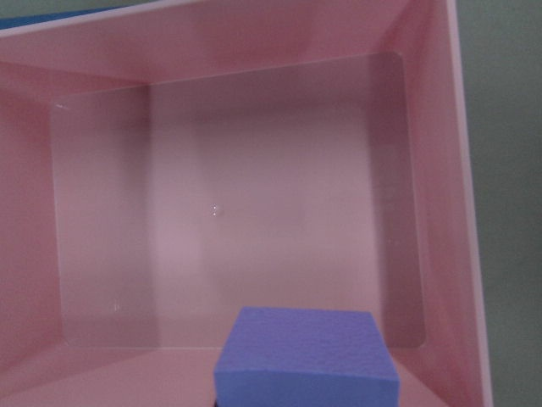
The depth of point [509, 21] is 263 mm.
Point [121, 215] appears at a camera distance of 306 mm.
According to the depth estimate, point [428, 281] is 267 mm from the camera.
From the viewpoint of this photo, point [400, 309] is 278 mm away.
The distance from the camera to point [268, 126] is 286 mm.
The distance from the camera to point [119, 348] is 311 mm.
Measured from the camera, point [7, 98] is 292 mm away.
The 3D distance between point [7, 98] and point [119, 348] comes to 210 mm.
